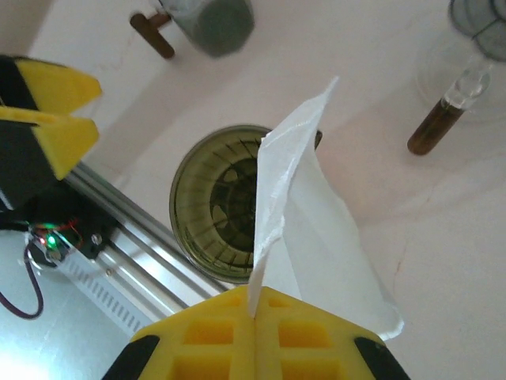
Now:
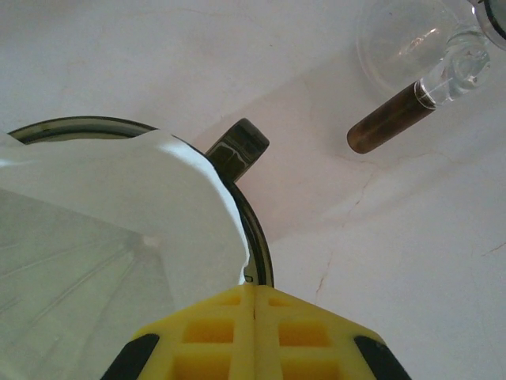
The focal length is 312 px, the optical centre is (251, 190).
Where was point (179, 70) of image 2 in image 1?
[287, 112]
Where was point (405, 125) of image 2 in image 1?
[444, 128]
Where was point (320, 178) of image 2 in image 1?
[393, 180]
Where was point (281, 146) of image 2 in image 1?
[361, 157]
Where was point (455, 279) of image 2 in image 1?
out of view
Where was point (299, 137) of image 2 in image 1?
[374, 150]
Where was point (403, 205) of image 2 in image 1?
[474, 201]
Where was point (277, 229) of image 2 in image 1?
[359, 220]
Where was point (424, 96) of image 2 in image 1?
[449, 105]
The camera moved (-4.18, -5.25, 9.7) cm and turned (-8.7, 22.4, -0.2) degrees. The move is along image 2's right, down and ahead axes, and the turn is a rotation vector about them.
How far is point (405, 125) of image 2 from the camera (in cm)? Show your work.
Same point in image 1: (444, 128)
Lens distortion: small
With the camera's turn undone = (444, 128) rotated by (8.7, -22.4, 0.2) degrees = (307, 89)
Shift in x = 307 - 405 = -98 px
Pixels from centre = 307 - 251 = 56 px
Depth = (focal length · move right - pixels from centre · move ahead) / shift = (312 · (-4.18) - 56 · 9.7) / (-98) = (-1304.16 - 543.2) / (-98) = -1847.36 / (-98) = 18.9 cm
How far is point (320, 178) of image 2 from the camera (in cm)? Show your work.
Same point in image 1: (393, 180)
Lens distortion: small
With the camera's turn undone = (393, 180) rotated by (8.7, -22.4, 0.2) degrees = (263, 135)
Shift in x = 263 - 320 = -57 px
Pixels from centre = 263 - 251 = 12 px
Depth = (focal length · move right - pixels from centre · move ahead) / shift = (312 · (-4.18) - 12 · 9.7) / (-57) = (-1304.16 - 116.4) / (-57) = -1420.56 / (-57) = 24.9 cm
